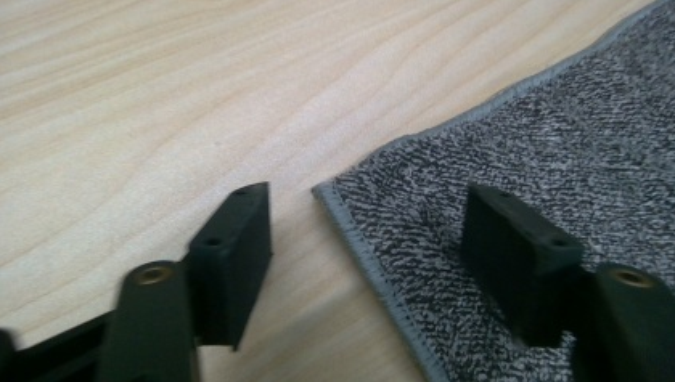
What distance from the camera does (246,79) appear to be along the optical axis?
0.13 meters

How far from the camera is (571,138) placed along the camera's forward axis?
0.410 feet

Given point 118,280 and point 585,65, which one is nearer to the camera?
point 118,280

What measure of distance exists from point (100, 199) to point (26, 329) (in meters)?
0.04

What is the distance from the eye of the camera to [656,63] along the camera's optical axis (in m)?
0.15

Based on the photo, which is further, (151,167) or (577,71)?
(577,71)

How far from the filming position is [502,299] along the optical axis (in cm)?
7.9

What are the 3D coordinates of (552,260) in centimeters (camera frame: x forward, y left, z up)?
(6.7, -4.1, -1.3)

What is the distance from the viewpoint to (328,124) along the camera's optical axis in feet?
0.43

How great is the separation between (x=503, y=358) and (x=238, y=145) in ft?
0.34

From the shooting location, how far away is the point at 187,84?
0.13m

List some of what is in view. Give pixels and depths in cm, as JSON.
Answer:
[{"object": "towel", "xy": [563, 134], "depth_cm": 12.6}]

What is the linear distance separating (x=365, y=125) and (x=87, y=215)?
0.320 ft

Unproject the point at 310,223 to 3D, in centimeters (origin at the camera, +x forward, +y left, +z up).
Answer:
(11.6, 0.9, -1.1)

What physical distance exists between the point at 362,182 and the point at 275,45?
75 mm

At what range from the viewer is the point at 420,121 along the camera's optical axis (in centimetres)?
13.5

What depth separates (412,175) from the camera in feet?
0.34

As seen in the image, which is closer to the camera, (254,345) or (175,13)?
(254,345)
